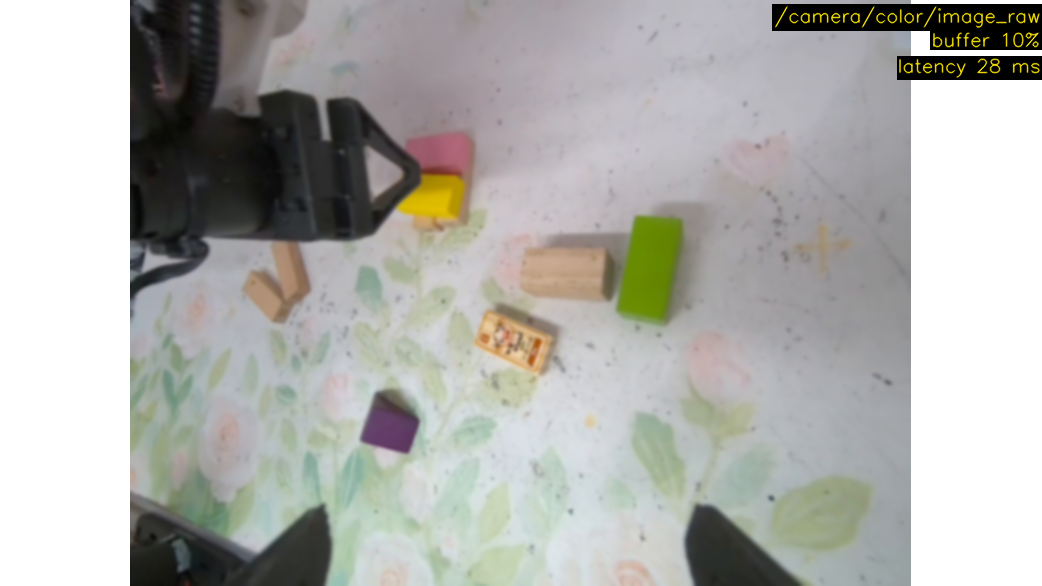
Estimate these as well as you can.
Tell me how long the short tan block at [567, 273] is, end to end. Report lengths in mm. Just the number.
66
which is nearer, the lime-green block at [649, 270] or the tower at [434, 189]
lime-green block
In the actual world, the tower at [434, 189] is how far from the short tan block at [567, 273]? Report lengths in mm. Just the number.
140
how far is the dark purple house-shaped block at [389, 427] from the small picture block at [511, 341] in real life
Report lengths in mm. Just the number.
128
